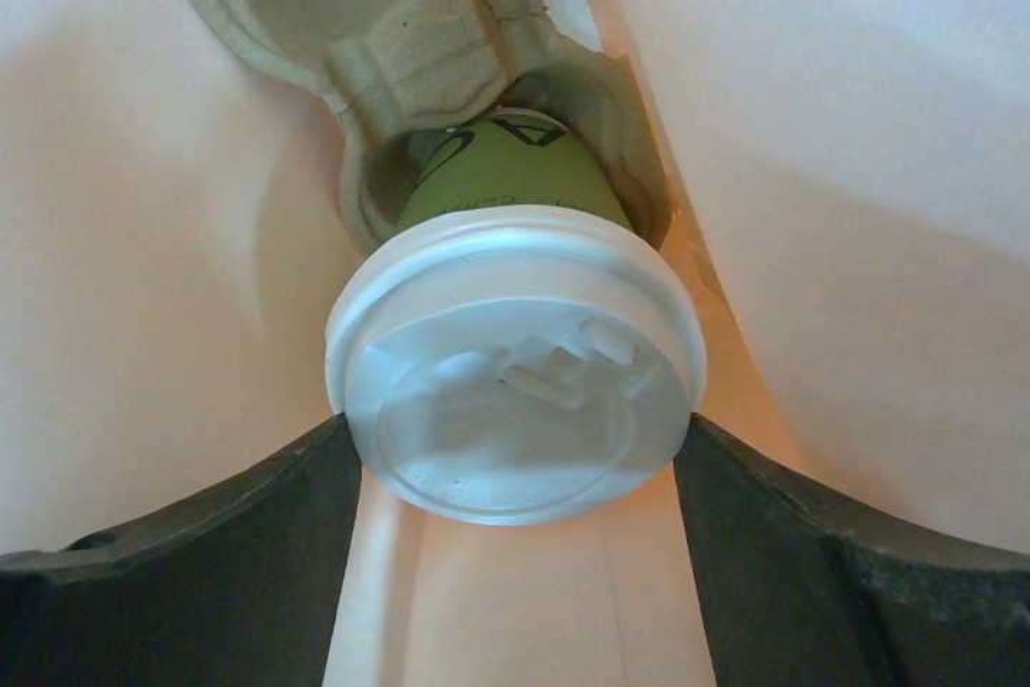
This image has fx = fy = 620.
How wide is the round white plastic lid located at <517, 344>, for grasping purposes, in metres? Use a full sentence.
A gripper closing on the round white plastic lid located at <517, 344> needs an opening of about 0.080 metres.
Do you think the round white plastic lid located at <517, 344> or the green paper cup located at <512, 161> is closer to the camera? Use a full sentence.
Of the two, the round white plastic lid located at <517, 344> and the green paper cup located at <512, 161>, the one nearest the camera is the round white plastic lid.
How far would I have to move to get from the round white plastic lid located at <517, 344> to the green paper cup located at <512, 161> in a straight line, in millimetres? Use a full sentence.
The vector from the round white plastic lid located at <517, 344> to the green paper cup located at <512, 161> has a length of 55 millimetres.
